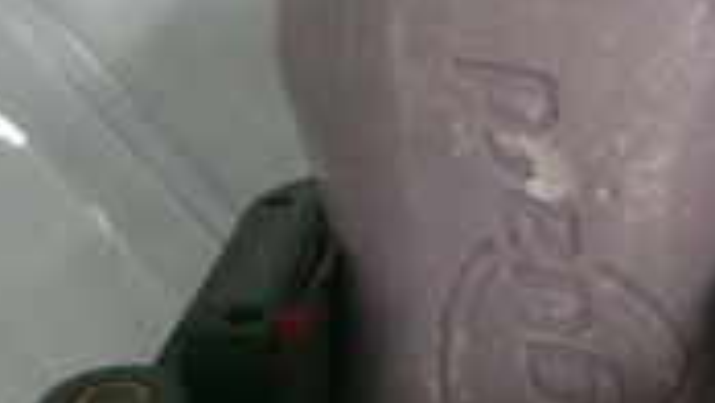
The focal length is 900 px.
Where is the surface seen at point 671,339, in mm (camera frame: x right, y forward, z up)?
(26, 70, -11)

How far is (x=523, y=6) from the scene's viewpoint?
0.232 feet

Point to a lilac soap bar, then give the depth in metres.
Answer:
(540, 117), 0.070 metres

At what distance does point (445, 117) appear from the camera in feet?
0.236

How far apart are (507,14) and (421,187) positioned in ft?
0.051

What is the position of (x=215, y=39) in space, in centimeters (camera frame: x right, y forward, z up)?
(-2.2, 14.3, 2.5)

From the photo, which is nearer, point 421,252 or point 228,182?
point 421,252

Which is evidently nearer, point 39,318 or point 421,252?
point 421,252

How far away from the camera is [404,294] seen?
0.074 metres

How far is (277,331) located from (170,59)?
84mm

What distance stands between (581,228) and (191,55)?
0.089 meters

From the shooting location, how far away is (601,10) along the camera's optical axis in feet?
0.230

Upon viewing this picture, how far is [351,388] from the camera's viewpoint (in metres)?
0.079

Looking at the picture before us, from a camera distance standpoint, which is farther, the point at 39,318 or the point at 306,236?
the point at 39,318

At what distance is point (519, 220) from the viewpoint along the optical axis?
7.1 cm

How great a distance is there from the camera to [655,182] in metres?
0.070

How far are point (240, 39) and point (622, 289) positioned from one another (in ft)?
0.292

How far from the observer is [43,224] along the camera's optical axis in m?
0.147
